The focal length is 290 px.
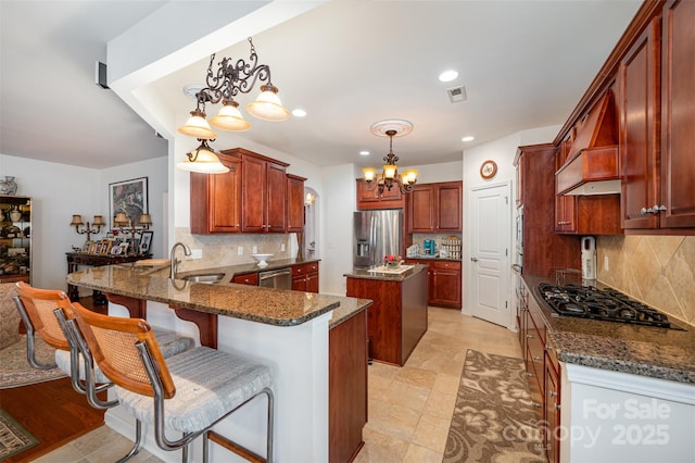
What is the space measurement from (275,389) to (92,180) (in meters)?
6.99

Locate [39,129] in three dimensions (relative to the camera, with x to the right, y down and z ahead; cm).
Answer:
(-401, -132, 385)

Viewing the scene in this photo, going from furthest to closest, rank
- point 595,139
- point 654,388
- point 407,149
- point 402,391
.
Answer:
point 407,149
point 402,391
point 595,139
point 654,388

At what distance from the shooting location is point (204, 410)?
102cm

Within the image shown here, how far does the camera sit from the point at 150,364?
0.88 metres

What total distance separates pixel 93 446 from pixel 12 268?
4.94 m

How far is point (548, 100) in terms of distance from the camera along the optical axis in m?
3.01

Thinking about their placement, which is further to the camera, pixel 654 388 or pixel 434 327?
pixel 434 327

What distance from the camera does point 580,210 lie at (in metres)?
2.54

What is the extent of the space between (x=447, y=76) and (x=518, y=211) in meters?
2.07

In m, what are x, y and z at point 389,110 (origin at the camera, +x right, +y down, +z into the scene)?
(0.46, -1.33, 3.23)

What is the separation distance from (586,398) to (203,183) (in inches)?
146

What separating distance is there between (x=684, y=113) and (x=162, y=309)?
2586 mm

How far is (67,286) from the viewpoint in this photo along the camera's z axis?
5457 mm

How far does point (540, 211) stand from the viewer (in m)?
3.24

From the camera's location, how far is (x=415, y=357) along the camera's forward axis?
10.4 feet

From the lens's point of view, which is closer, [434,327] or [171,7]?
[171,7]

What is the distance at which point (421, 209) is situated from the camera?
558 cm

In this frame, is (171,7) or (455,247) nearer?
(171,7)

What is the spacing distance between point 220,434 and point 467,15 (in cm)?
281

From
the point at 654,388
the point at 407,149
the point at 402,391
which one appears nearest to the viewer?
the point at 654,388

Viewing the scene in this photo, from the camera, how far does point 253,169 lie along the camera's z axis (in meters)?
3.93

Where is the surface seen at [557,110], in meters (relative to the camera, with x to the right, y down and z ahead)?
(2.31, -1.33, 3.24)
